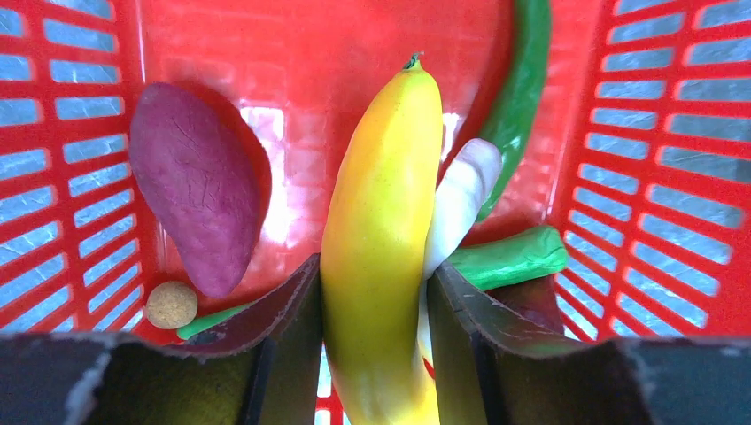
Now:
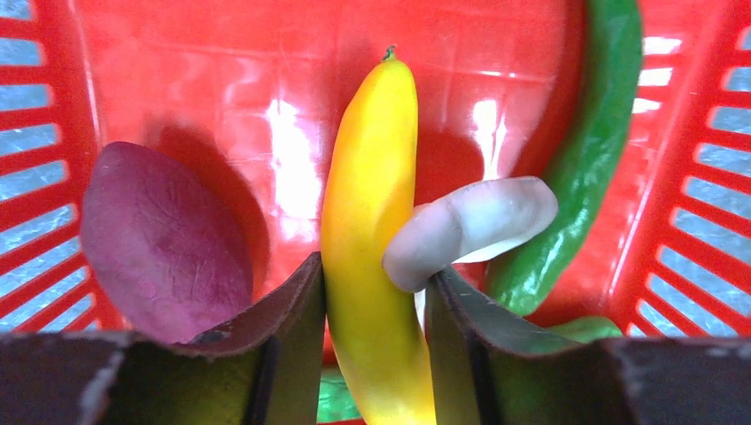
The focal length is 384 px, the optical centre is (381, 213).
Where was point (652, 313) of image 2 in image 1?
[582, 219]
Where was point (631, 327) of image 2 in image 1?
[568, 233]
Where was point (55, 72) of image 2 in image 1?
[120, 25]
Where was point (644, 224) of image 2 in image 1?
[568, 150]
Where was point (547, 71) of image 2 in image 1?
[489, 32]
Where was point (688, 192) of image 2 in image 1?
[594, 120]
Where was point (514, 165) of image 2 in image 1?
[469, 104]
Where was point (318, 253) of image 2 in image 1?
on the gripper
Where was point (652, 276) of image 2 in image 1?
[576, 189]
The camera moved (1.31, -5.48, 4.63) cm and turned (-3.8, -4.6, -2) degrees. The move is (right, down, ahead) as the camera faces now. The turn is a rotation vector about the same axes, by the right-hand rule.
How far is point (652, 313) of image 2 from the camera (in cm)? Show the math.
Match in image 1: (582, 219)
Lens distortion: small
Corrected for the turn = (582, 219) rotated by (3.8, 4.6, 2) degrees = (623, 201)
Parallax in y = 201 - 313 = -112 px
Pixels from centre = 201 - 213 = -12 px
Depth = (focal length × move down - pixels from centre × move ahead) / parallax = (384 × (-5.48) - (-12) × 4.63) / (-112) = (-2104.32 - (-55.56)) / (-112) = -2048.76 / (-112) = 18.3 cm
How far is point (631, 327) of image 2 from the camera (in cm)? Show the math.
Match in image 1: (568, 233)
Lens distortion: small
Corrected for the turn = (568, 233) rotated by (3.8, 4.6, 2) degrees = (607, 215)
Parallax in y = 215 - 327 = -112 px
Pixels from centre = 215 - 213 = 2 px
Depth = (focal length × move down - pixels from centre × move ahead) / parallax = (384 × (-5.48) - 2 × 4.63) / (-112) = (-2104.32 - 9.26) / (-112) = -2113.58 / (-112) = 18.9 cm
